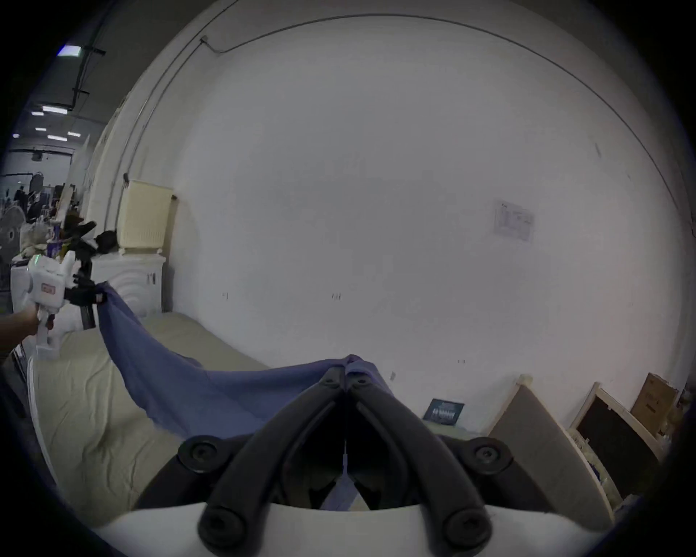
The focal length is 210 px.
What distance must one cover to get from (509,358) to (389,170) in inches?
38.80

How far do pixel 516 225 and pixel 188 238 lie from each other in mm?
1852

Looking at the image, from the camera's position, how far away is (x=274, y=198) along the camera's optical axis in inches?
36.25

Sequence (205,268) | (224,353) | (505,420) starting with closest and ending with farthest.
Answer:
(505,420)
(224,353)
(205,268)

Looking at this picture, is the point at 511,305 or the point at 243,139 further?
the point at 243,139

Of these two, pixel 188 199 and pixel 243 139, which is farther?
pixel 188 199

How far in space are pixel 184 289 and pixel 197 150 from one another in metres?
1.044

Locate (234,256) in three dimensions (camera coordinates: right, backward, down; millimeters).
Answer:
(-612, -1001, -119)

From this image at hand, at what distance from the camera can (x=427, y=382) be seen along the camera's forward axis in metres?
0.798

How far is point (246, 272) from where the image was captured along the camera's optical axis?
98.5 cm

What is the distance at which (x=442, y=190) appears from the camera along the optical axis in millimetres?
735

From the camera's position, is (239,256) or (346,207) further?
(239,256)

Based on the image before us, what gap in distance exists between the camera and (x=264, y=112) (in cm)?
91.4

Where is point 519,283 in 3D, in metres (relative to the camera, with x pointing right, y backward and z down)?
(0.723, -0.676, 0.018)

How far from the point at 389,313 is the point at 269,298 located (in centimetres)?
57.1

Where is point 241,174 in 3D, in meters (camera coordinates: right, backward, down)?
(-0.598, -0.966, -0.587)

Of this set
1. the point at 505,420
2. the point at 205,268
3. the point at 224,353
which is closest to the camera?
the point at 505,420

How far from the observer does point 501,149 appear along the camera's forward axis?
0.637m

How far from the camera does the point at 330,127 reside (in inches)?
32.77

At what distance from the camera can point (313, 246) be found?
2.907ft

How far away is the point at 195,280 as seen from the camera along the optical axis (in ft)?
3.629

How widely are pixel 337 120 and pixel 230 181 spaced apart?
2.270 feet

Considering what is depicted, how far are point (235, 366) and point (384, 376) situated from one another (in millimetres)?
713
